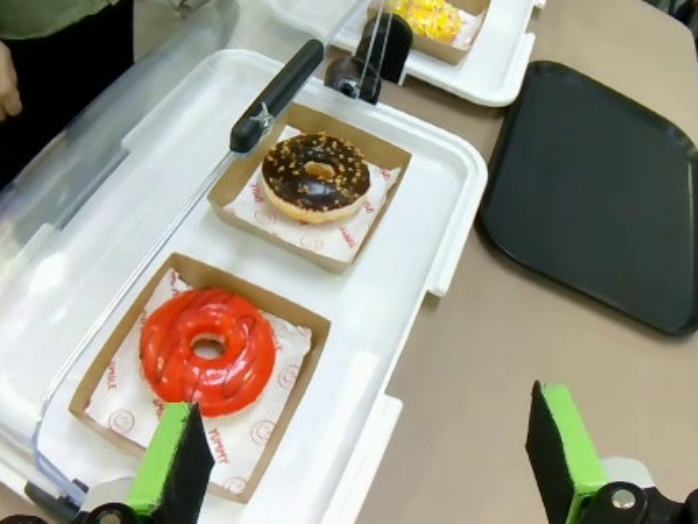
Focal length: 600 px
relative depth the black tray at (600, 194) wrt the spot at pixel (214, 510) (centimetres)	24
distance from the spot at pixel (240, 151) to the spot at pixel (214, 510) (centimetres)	24
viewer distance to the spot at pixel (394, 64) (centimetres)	62
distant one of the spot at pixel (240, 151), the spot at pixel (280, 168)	spot at pixel (280, 168)
